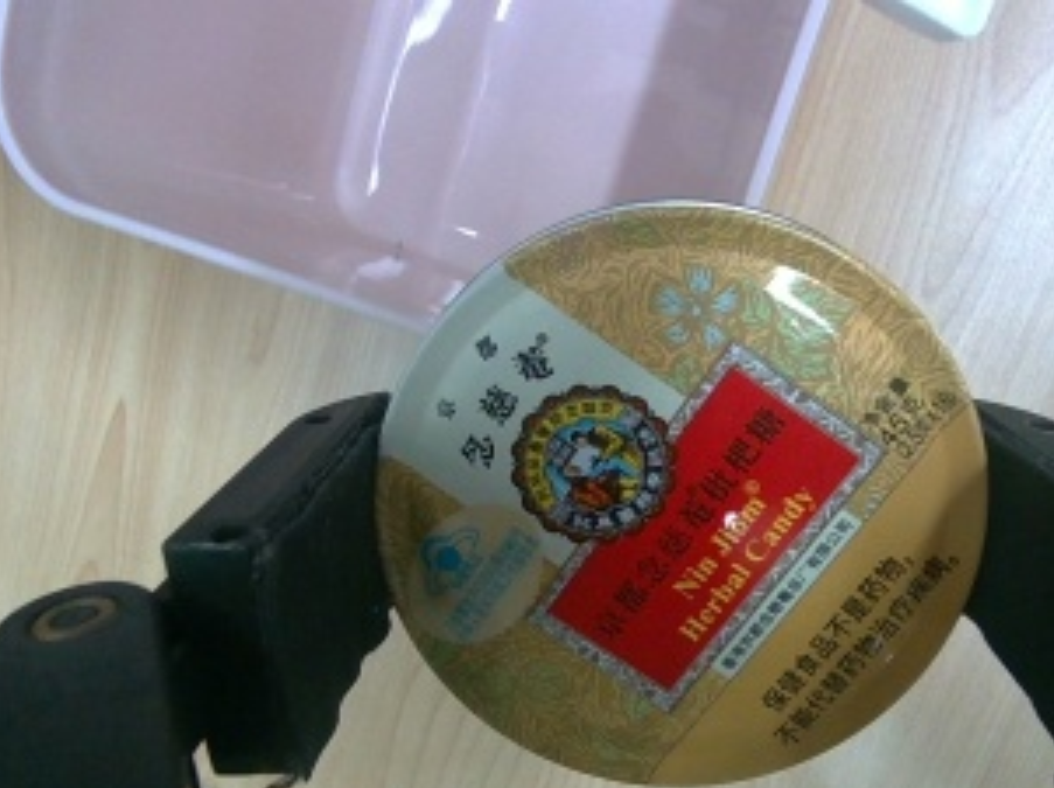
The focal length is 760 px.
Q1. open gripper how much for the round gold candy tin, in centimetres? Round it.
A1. My estimate is 7 centimeters.

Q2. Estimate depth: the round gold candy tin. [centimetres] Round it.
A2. 8 centimeters from the camera.

